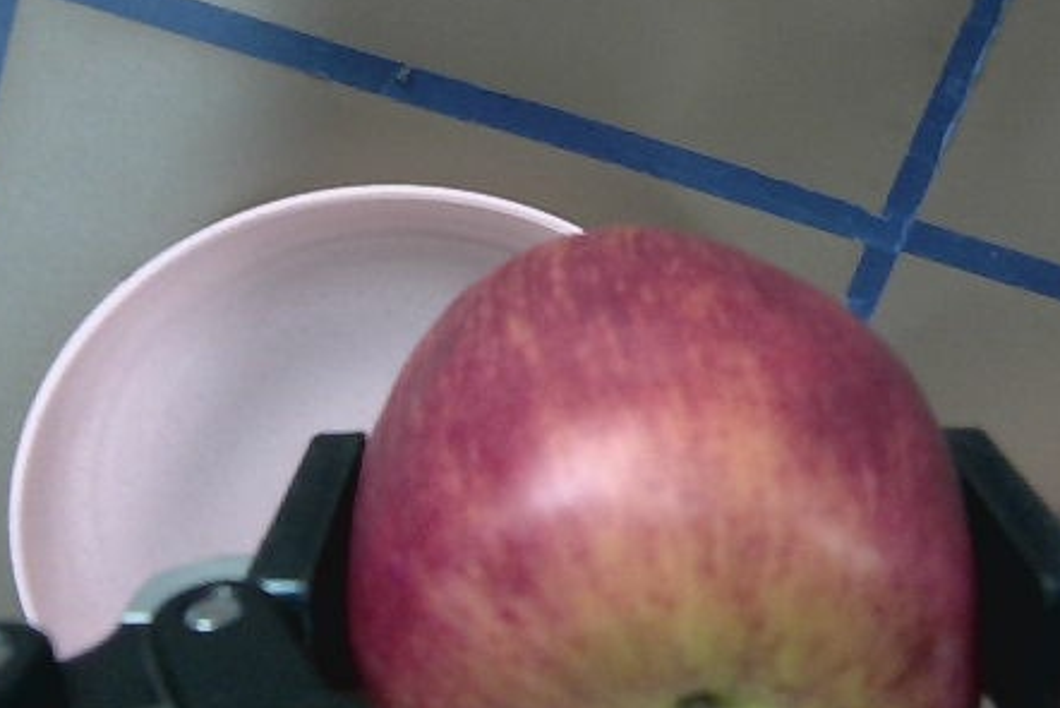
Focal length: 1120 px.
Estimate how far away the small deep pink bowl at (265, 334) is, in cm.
29.0
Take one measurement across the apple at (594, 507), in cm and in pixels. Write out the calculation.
Real size ~ 6.9 cm
Edges: (356, 507), (960, 507)
Apparent size = 960 - 356 = 604 px
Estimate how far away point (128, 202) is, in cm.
29.1
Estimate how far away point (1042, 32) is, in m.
0.294
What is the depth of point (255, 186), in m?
0.292
